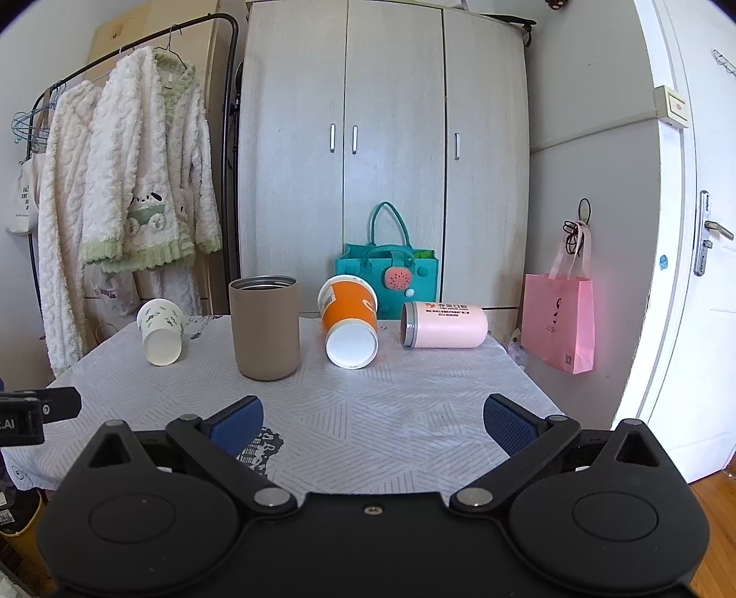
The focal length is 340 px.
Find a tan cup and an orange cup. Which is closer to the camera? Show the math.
Tan cup: pixel (266, 327), depth ≈ 33.0 cm
Orange cup: pixel (350, 331), depth ≈ 37.5 cm
Compare the depths: 33.0 < 37.5
Closer: tan cup
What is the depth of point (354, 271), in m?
0.94
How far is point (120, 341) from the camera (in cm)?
41.7
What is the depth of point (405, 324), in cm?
44.0
